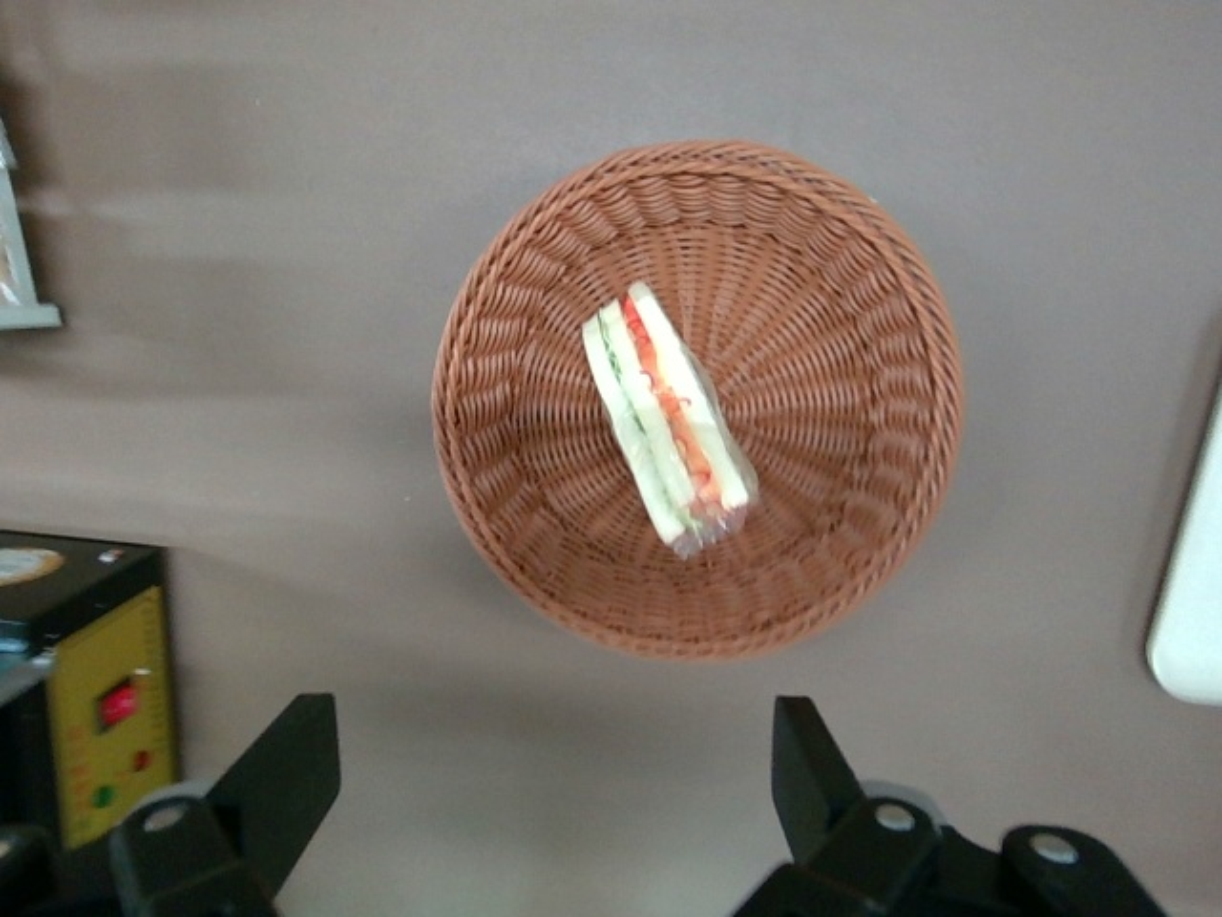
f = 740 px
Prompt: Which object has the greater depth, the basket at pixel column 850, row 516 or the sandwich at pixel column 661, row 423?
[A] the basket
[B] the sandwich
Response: A

